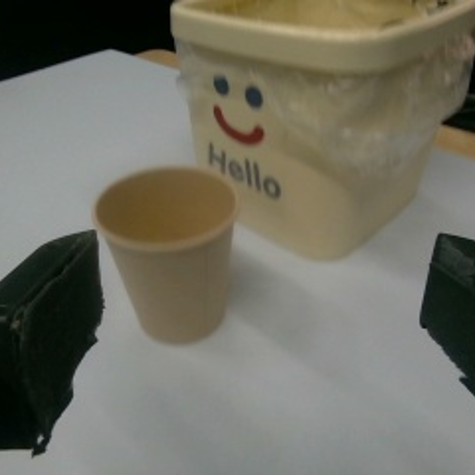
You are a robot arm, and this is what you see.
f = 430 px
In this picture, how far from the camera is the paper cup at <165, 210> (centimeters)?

25.8 cm.

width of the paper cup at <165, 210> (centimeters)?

6.1 cm.

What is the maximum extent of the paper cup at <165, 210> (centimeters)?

9.5 cm.

